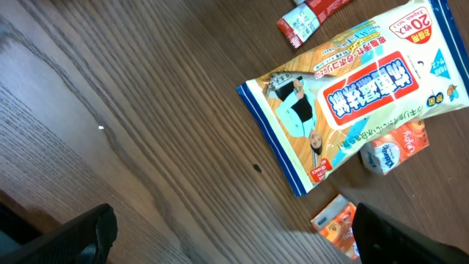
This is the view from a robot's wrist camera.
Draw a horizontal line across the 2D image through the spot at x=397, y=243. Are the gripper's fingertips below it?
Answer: No
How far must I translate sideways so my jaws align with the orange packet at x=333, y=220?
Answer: Right: 0.117 meters
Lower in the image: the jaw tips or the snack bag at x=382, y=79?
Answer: The jaw tips
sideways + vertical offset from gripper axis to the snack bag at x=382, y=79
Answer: Right: 0.145 meters / up: 0.017 meters
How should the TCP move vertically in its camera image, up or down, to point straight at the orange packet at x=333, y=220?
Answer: Down
